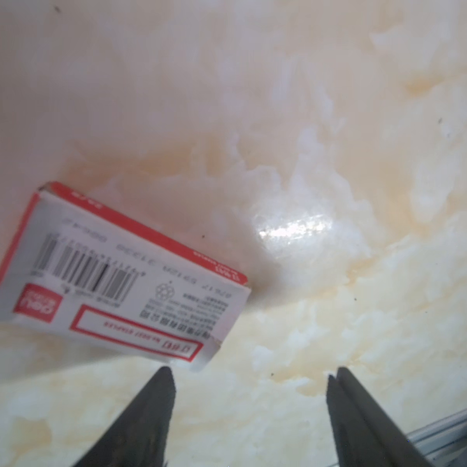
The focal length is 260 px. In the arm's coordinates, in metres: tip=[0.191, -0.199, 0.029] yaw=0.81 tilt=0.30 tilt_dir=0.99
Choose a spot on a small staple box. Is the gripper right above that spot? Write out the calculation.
Small staple box: at (118, 274)
Where the gripper would land: (233, 334)
Error right in the image ≈ -0.038 m
Error up in the image ≈ 0.041 m
Image right, in the arm's axes = (cos(yaw), sin(yaw)) = (cos(0.81), sin(0.81)) = (0.689, 0.724)
Image up, in the arm's axes = (-sin(yaw), cos(yaw)) = (-0.724, 0.689)
Move = error right · image right + error up · image up = -0.038 · (0.689, 0.724) + 0.041 · (-0.724, 0.689) = (-0.056, 0.001) m
Goal = tip + move = (0.191, -0.199) + (-0.056, 0.001) = (0.135, -0.198) m
Length of the move = √((-0.056)² + 0.001²) = 0.056 m
Lined up (within 0.02 m)? 0.056 ≥ 0.02, so no
